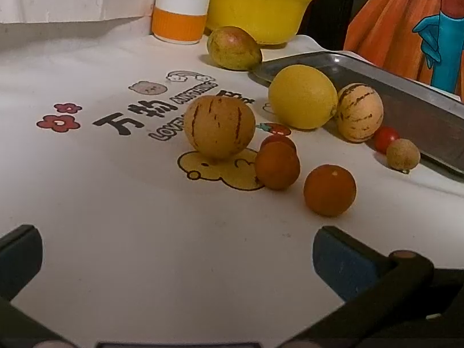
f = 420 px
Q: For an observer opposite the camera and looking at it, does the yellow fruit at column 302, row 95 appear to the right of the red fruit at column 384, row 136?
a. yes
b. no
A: a.
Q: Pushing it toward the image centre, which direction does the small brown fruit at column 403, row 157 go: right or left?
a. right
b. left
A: b.
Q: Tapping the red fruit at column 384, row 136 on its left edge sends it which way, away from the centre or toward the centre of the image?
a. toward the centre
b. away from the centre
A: b.
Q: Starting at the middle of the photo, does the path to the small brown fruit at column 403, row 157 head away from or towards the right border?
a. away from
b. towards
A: b.
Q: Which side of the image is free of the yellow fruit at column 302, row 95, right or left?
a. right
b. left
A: b.
